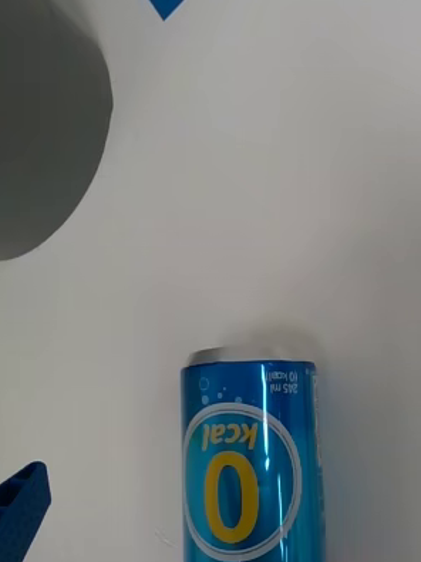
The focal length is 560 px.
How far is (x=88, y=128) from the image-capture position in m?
0.309

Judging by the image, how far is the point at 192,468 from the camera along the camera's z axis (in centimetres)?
19.4

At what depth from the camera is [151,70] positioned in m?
0.314

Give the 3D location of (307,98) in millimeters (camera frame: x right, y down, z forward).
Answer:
(45, -83, 257)

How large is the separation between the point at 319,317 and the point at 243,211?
64 millimetres

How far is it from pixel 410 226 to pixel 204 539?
141 mm

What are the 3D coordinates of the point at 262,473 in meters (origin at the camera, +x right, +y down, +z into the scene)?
(0.017, 0.064, 0.183)

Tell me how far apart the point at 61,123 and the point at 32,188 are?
0.120 feet

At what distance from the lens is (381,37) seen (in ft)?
0.797

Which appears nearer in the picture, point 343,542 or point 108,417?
point 343,542

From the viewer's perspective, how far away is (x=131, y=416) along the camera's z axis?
0.275m

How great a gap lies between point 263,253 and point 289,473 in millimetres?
103

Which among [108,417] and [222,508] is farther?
[108,417]

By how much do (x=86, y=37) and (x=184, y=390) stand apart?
0.223 m

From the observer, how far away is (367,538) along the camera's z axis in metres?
0.203

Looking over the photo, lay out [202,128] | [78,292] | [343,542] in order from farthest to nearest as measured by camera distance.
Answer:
[78,292], [202,128], [343,542]

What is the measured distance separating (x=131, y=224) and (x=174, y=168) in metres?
0.037

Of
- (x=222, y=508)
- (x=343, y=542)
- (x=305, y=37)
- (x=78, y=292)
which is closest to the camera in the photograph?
(x=222, y=508)

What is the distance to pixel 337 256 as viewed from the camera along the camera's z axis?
0.233 m

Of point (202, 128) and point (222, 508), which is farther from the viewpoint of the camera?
point (202, 128)

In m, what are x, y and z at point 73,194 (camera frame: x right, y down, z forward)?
(-0.075, -0.047, 0.317)

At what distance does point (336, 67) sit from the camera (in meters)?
0.252

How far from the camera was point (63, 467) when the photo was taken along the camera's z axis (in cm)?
29.2
